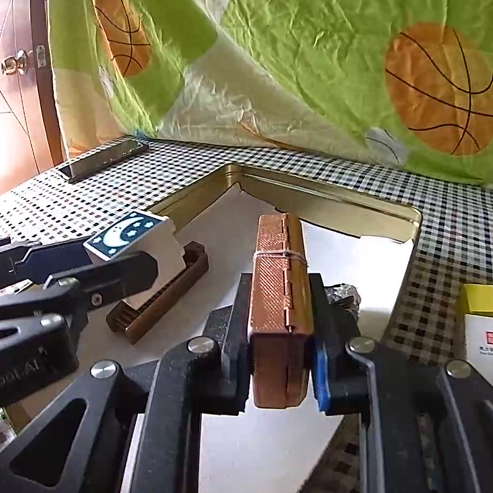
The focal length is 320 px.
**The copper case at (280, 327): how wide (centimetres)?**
1.7

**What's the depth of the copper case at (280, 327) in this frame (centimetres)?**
8.0

